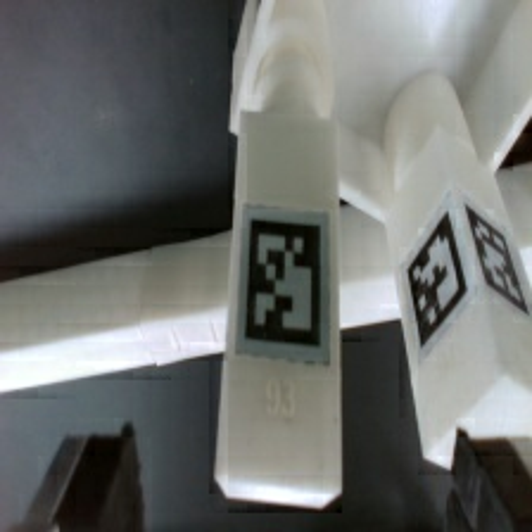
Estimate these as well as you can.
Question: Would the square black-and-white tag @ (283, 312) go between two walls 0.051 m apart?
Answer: Yep.

